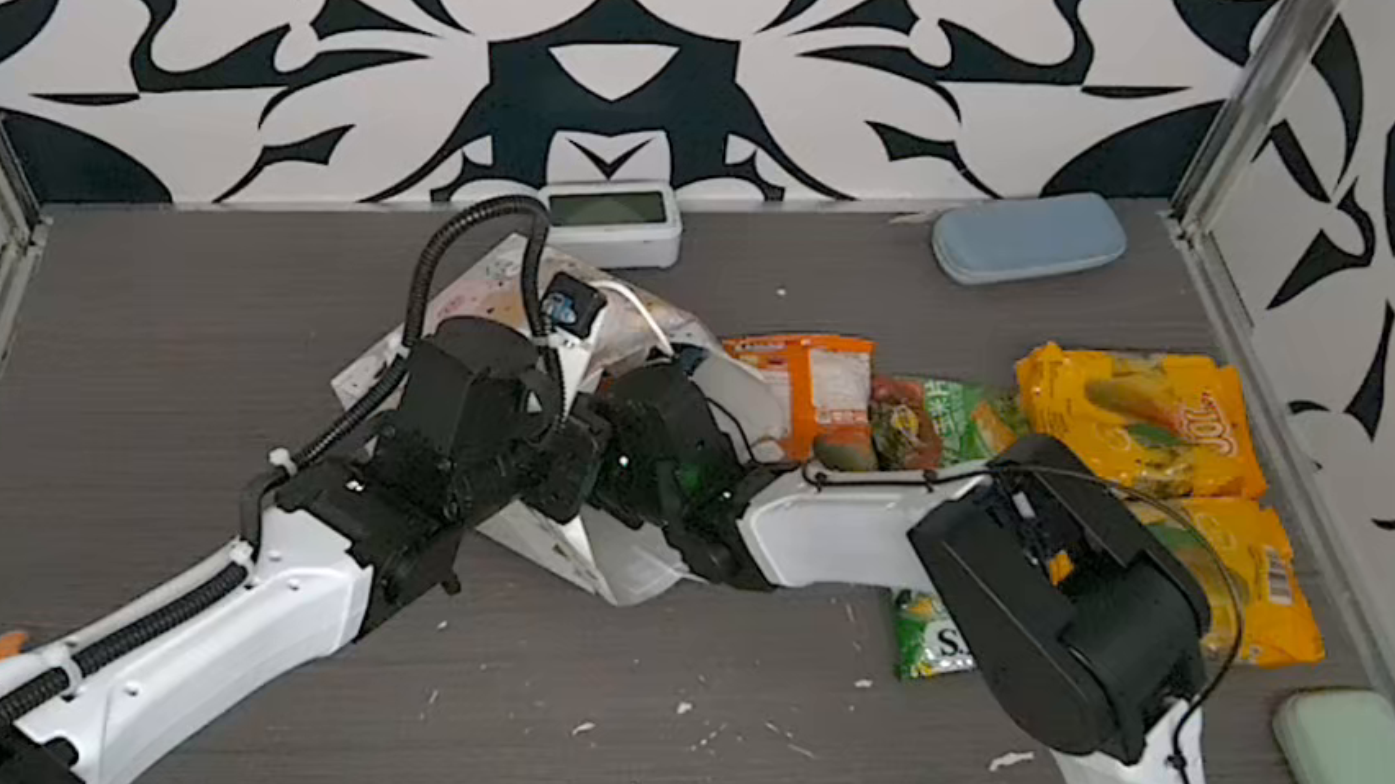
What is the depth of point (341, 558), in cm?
58.5
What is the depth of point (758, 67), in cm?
116.5
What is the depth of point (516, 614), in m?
0.963
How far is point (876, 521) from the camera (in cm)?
64.8
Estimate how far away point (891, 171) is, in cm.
124.8
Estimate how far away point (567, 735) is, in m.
0.901
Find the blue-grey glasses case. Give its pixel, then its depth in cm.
(975, 243), 117.5 cm
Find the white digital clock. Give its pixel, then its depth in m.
(632, 221), 1.253 m
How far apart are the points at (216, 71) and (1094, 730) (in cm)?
92.7
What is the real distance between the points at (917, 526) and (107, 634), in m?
0.366
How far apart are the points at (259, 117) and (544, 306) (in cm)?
59.1
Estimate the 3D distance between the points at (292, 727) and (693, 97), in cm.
66.8
